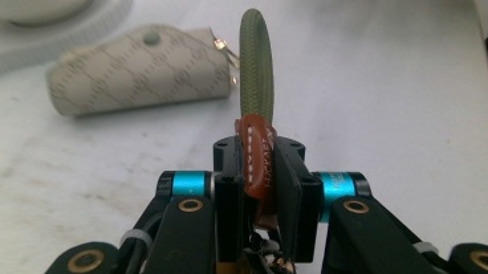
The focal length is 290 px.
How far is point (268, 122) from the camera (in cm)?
12.1
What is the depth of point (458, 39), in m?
0.22
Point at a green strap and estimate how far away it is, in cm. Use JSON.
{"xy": [255, 62], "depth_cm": 13.3}
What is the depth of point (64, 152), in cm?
17.2
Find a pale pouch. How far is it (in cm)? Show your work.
Pixel: (142, 68)
Endpoints: (46, 79), (230, 55)
Size in pixels = √((230 - 46)² + (79 - 55)²) = 186 px
Actual size ≈ 10.9 cm
Depth = focal length · actual size / size in pixels = 290 · 10.9 / 186 = 17.0 cm
